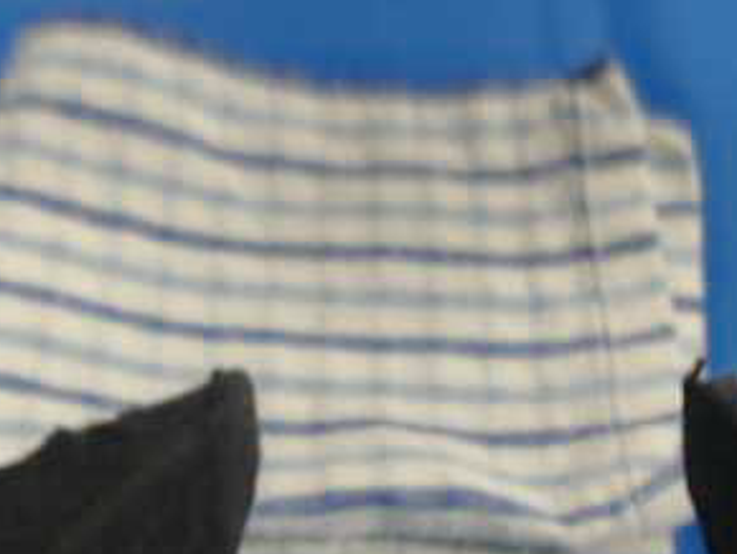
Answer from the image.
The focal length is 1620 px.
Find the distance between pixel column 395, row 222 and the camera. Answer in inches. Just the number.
16.7
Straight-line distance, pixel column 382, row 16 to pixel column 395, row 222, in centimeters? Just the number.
8.2
